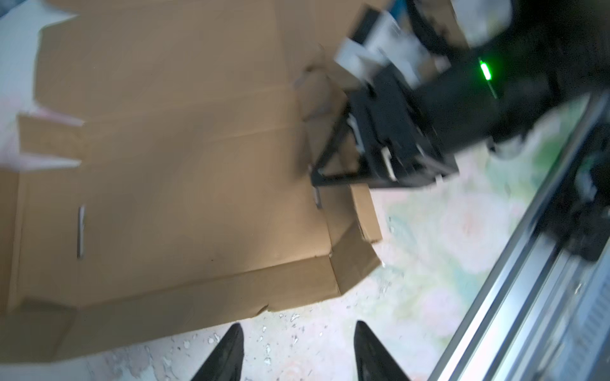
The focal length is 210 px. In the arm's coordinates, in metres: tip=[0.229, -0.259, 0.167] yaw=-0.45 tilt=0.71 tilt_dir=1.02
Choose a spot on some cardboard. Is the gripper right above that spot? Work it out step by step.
Cardboard: pixel (200, 90)
Spot straight below the gripper: (283, 294)
Offset right in the image ≈ -0.115 m
Offset up in the image ≈ 0.243 m
Image right, in the arm's axes = (cos(yaw), sin(yaw)) = (cos(-0.45), sin(-0.45)) = (0.900, -0.435)
Image up, in the arm's axes = (-sin(yaw), cos(yaw)) = (0.435, 0.900)
Move = offset right · image right + offset up · image up = -0.115 · (0.900, -0.435) + 0.243 · (0.435, 0.900) = (0.002, 0.269) m
Target = tip + move = (0.229, -0.259) + (0.002, 0.269) = (0.231, 0.010) m
Length of the move = √(0.002² + 0.269²) = 0.269 m
Lined up (within 0.02 m)? 0.269 ≥ 0.02, so no
